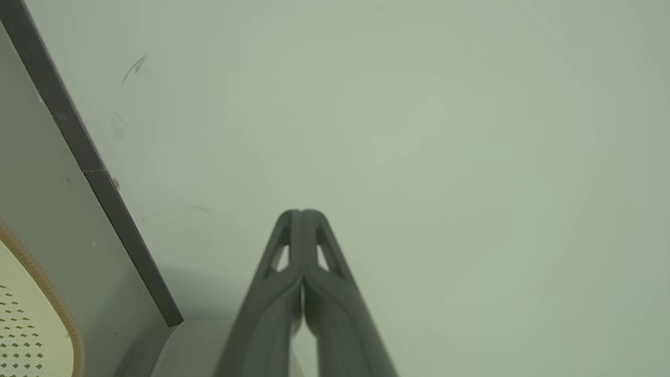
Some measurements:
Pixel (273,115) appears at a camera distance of 21.8 in.
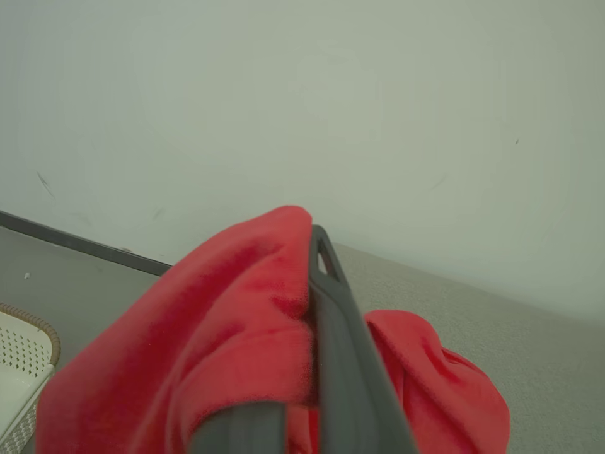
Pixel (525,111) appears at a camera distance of 17.8 in.
